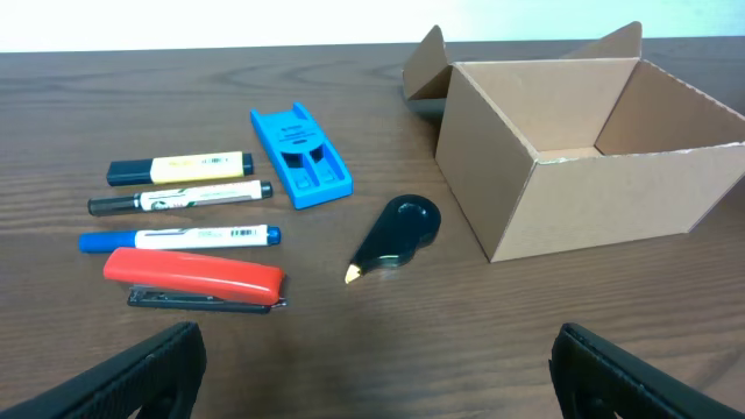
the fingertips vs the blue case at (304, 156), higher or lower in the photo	lower
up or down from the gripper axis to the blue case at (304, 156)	down
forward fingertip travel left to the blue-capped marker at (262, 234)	17.2 cm
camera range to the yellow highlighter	31.9 cm
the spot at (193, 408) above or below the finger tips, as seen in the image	below
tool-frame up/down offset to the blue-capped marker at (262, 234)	down by 6.7 cm
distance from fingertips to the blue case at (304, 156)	26.0 cm
